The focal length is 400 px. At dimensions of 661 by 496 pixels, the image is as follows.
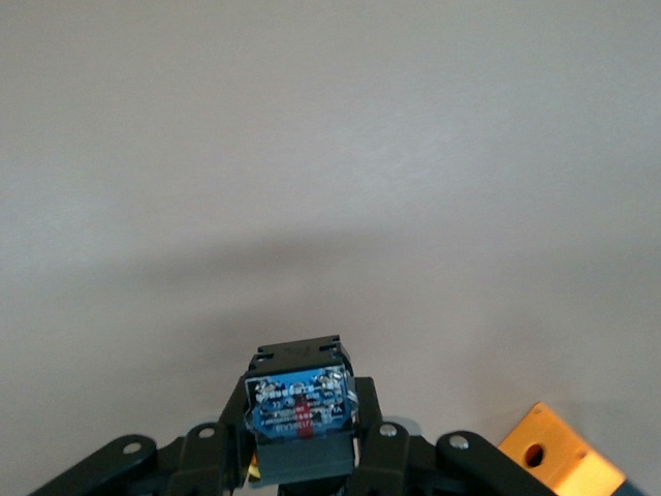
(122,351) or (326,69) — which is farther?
(122,351)

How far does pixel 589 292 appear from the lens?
347 millimetres

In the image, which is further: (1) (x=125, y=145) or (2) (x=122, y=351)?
(2) (x=122, y=351)

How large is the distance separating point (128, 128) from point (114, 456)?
0.298m

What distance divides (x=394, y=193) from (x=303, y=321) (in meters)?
0.135

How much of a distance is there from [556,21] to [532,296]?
227 mm

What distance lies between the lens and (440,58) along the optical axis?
32.4 centimetres

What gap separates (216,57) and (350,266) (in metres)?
0.205

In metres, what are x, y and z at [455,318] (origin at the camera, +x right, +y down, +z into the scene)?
(0.108, 0.061, 0.350)

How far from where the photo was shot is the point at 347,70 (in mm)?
325

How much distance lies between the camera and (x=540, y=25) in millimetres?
321

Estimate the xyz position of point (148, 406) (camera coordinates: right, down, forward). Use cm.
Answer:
(-16.8, 14.2, 36.0)

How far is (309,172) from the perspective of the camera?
335 millimetres

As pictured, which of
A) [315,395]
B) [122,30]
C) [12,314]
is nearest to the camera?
[315,395]

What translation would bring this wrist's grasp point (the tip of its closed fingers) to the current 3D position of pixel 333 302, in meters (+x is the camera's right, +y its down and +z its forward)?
(0.011, -0.014, 0.184)

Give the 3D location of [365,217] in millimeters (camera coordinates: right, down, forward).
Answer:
(27, -27, 340)

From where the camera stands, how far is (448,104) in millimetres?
328

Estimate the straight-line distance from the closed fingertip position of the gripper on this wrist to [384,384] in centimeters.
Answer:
21.1

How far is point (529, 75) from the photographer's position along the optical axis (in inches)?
12.82

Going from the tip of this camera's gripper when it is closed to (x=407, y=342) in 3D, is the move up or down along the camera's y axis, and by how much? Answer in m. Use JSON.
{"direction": "down", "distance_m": 0.022}

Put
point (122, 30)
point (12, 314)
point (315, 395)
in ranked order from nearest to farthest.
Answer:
1. point (315, 395)
2. point (122, 30)
3. point (12, 314)

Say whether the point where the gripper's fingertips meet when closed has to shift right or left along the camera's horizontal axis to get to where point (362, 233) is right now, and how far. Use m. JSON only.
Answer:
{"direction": "right", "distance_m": 0.036}

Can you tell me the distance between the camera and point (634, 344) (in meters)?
0.353

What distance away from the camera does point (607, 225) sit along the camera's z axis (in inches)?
13.39

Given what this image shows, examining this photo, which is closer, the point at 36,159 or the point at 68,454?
the point at 36,159

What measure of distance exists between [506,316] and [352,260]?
5.68 inches

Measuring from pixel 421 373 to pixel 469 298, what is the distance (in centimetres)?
7.9
